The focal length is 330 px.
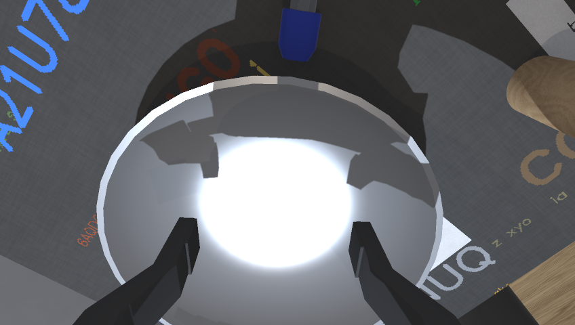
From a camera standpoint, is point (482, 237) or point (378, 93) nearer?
point (378, 93)

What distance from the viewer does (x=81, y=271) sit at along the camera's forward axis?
22.9 cm

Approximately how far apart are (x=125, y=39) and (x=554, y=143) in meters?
0.24

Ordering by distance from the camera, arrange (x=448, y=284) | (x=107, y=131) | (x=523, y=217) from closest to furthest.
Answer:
(x=107, y=131), (x=523, y=217), (x=448, y=284)

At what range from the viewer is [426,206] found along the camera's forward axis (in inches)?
6.33

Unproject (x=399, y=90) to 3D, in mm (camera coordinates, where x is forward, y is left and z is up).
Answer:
(175, -59, 38)

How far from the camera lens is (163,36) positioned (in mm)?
163

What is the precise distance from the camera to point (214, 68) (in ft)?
0.56

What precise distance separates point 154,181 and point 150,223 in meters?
0.03

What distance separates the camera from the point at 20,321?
0.51 meters

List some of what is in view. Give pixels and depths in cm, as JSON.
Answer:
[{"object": "plug", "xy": [299, 30], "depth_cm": 15.1}, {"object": "bowl", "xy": [269, 200], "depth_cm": 20.0}]

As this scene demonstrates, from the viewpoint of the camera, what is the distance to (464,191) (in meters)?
0.20

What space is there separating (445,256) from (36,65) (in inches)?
10.47

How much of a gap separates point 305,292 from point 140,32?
0.581 feet

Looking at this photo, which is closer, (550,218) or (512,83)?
(512,83)

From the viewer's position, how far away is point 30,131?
184 millimetres

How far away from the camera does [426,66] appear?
6.67 inches

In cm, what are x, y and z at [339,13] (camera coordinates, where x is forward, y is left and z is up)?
(15.9, -2.5, 7.1)
